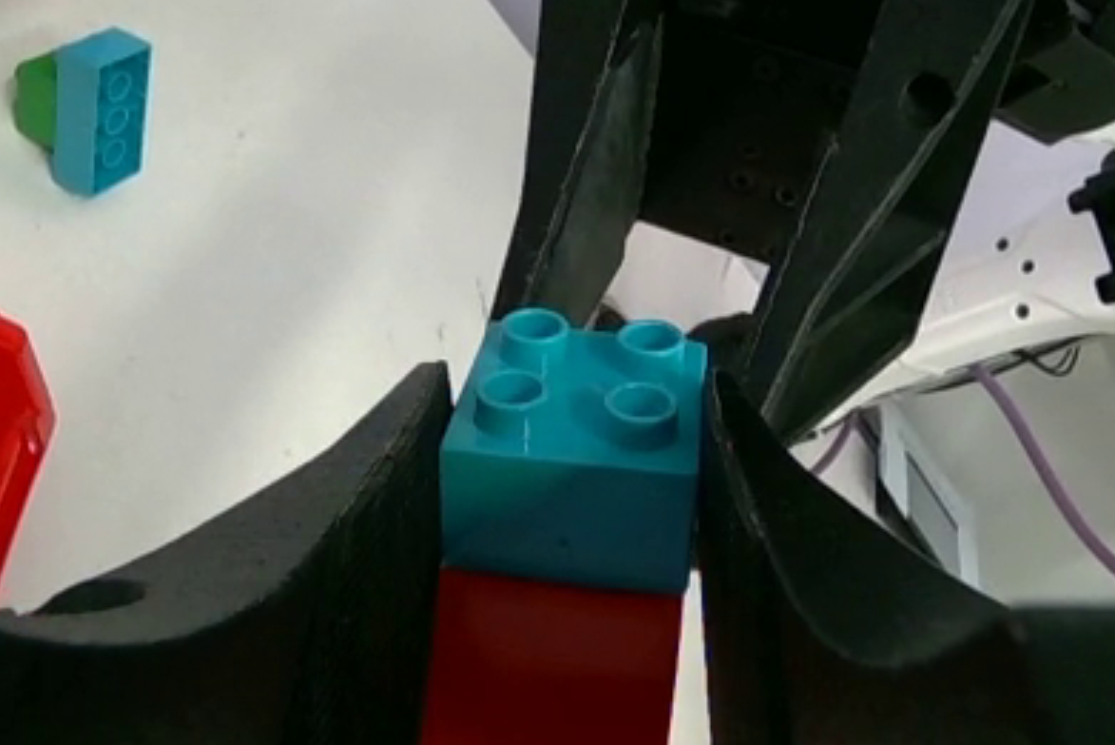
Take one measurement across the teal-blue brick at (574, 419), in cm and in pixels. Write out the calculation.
Real size ~ 3.3 cm
Endpoints: (558, 580), (584, 333)
Size in the image = sqrt((584 - 558)**2 + (580 - 333)**2) = 248 px
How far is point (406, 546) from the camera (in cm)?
11.1
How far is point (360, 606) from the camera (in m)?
0.091
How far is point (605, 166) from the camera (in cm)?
19.9
